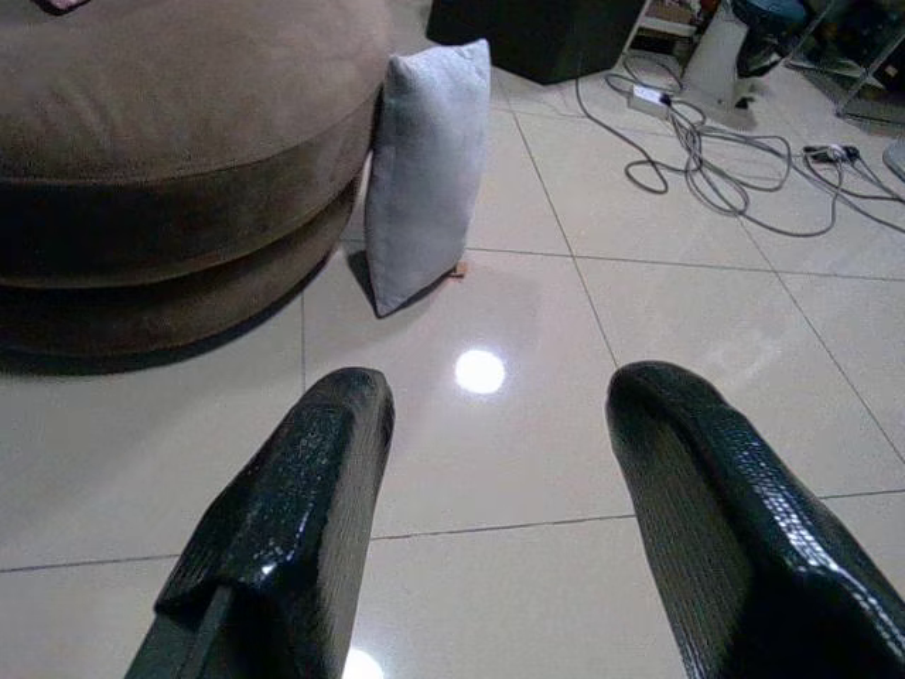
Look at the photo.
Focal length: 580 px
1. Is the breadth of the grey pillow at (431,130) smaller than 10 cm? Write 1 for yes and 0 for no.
0
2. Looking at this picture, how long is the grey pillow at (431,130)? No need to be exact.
39 cm
